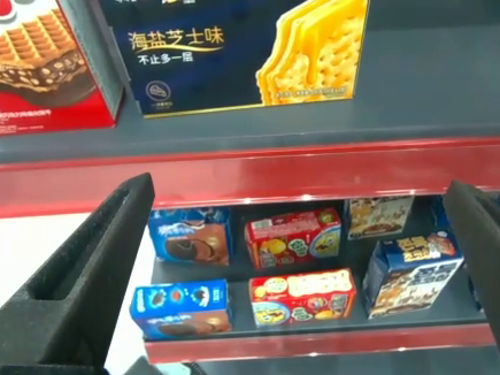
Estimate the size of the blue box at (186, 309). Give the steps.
Actual span ≈ 14.2 cm
Edge pixels: (131, 314), (229, 306)
Span in pixels = √((229 − 131)² + (314 − 306)²) = 98 px
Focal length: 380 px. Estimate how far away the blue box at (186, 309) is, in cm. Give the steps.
Distance = focal length × actual span / span in pixels = 380 × 14.2 / 98 = 55.1 cm
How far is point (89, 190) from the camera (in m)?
0.287
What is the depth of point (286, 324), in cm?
59.4
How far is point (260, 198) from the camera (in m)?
0.288
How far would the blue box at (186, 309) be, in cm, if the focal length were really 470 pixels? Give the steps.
Distance = focal length × actual span / span in pixels = 470 × 14.2 / 98 = 68.1 cm
